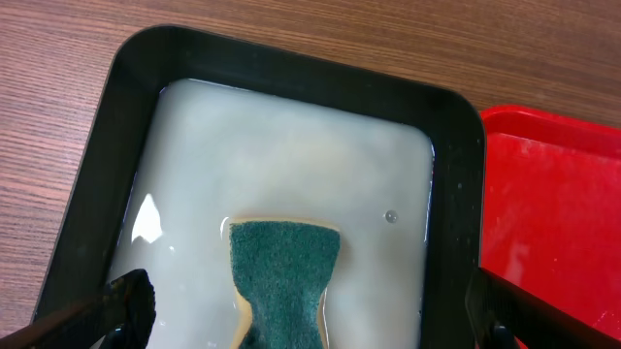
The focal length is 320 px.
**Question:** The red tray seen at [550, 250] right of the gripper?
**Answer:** yes

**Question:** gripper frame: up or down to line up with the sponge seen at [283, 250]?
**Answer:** down

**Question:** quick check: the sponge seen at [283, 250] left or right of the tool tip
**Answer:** left

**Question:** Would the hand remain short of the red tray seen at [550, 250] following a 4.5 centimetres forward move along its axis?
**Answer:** yes

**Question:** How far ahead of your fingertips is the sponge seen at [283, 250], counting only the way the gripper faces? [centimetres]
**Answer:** 5.8 centimetres

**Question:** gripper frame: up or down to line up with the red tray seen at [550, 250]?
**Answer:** down

